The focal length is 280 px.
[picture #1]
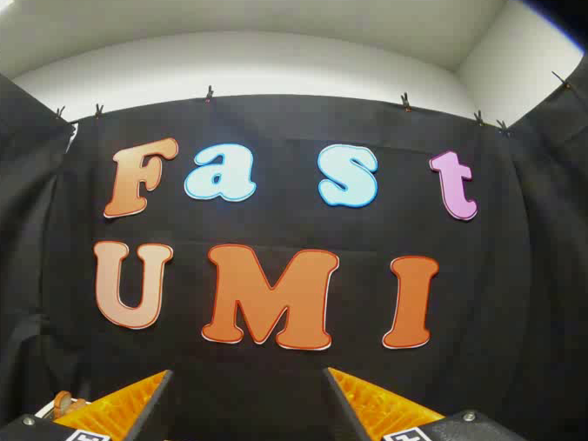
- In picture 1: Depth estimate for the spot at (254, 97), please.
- 92.7 cm
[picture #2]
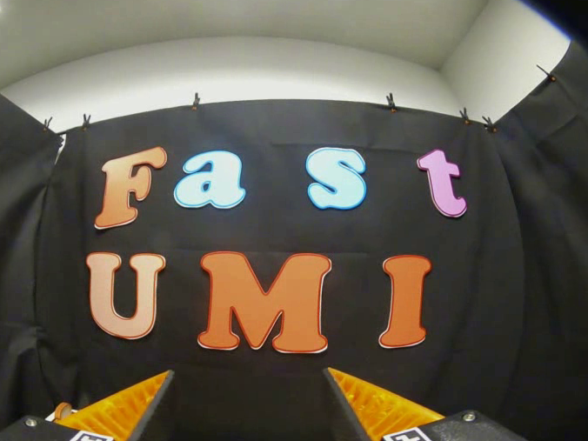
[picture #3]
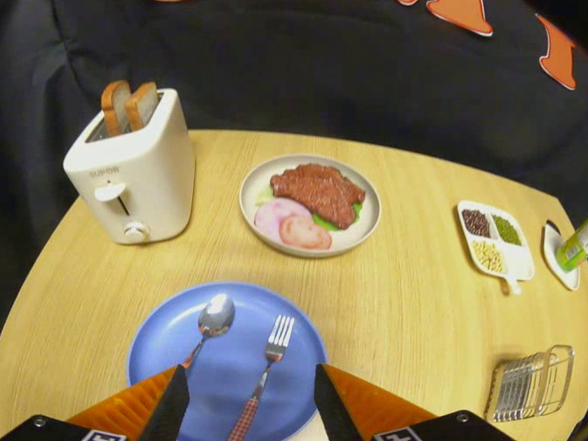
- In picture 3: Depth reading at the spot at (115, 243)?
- 35.4 cm
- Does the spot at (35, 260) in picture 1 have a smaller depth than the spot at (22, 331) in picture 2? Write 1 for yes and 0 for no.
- 0
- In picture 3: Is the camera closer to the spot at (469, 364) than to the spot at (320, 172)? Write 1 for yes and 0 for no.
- 1
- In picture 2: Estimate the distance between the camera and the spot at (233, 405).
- 62.7 cm
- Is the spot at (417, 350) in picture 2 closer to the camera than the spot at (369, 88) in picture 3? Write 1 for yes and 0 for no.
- 0
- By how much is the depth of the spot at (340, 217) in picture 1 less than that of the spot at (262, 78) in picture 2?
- 27.9 cm
